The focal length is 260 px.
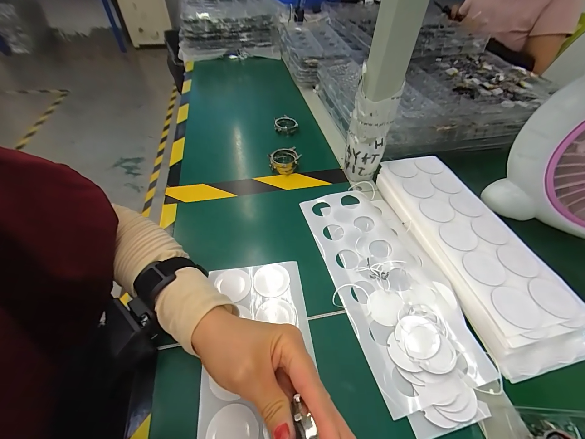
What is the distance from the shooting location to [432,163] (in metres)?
0.42

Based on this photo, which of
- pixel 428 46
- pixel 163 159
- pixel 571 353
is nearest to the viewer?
pixel 571 353

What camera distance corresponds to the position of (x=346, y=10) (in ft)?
2.52

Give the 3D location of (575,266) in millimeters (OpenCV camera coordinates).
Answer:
(419, 70, 385)

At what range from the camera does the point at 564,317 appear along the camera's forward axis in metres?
0.26

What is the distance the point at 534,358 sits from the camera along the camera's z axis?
0.876ft

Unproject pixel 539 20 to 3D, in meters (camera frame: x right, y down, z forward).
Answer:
(0.882, -0.712, 0.927)

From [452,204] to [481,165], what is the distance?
202 mm

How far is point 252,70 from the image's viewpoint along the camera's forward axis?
827 millimetres

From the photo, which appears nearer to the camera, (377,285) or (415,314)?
(415,314)

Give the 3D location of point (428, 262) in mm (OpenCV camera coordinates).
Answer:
(167, 53, 320)

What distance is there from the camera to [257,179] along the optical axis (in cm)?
44.0

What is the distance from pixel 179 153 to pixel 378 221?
40.2 centimetres

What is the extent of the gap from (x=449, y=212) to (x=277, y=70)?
2.267ft

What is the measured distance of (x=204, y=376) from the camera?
24.1 centimetres

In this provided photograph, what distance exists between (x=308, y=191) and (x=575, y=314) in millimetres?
338

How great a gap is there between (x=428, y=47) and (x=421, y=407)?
0.73 m

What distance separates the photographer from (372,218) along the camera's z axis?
37.9 cm

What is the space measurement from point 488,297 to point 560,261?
23.0 centimetres

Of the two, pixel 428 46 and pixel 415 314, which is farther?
pixel 428 46

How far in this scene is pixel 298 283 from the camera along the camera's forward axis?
1.042 feet

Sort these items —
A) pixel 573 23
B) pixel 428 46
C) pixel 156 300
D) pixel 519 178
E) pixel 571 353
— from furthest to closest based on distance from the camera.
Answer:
pixel 573 23
pixel 428 46
pixel 519 178
pixel 571 353
pixel 156 300

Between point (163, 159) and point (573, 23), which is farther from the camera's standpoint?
point (163, 159)
